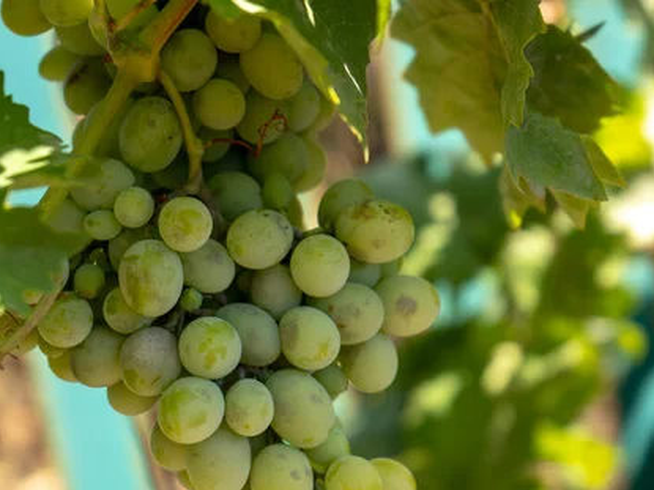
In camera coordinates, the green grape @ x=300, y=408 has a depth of 43 centimetres.
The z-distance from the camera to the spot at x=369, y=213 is 44 centimetres.
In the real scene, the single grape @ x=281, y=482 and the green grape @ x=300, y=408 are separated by 2 centimetres, point to point.
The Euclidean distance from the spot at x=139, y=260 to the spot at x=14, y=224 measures 4 centimetres.
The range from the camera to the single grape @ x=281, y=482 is 42 centimetres.
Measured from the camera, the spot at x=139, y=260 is 42 centimetres away.
